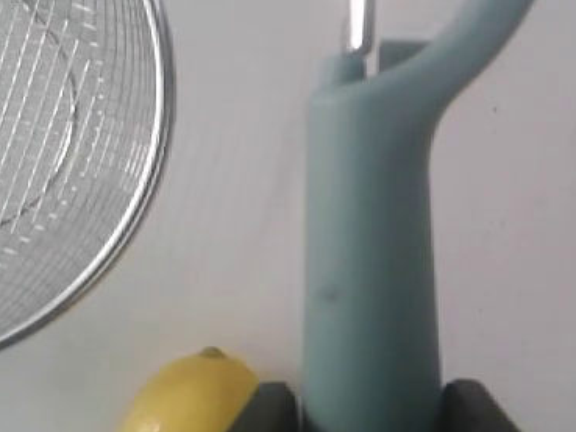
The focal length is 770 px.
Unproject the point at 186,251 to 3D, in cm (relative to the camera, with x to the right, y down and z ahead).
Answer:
(-4.1, 1.5, 32.0)

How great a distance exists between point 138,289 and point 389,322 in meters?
0.23

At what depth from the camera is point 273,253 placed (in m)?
0.32

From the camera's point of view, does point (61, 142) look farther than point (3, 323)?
Yes

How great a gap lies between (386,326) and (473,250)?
0.717 feet

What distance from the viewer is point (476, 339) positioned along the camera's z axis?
1.036 ft

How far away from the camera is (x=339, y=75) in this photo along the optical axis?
0.12 metres

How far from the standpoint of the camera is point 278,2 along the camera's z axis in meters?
0.32

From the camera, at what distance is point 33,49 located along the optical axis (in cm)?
31.7

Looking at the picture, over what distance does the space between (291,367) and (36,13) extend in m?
0.17

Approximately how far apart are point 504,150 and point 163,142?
0.14 meters

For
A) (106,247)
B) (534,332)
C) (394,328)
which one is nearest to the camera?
(394,328)

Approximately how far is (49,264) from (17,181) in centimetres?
3.5

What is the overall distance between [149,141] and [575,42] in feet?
0.59

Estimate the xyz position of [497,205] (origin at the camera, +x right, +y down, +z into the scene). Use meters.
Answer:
(0.087, -0.005, 0.315)

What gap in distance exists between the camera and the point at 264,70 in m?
0.32

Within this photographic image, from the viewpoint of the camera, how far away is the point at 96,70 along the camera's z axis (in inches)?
12.40

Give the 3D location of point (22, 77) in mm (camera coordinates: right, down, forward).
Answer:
(-104, -54, 317)

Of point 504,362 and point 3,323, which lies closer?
point 3,323

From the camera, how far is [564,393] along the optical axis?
315 mm

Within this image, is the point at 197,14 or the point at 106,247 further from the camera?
the point at 197,14

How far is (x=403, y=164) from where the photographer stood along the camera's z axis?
0.11 m

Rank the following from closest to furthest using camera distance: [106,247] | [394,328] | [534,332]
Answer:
1. [394,328]
2. [106,247]
3. [534,332]
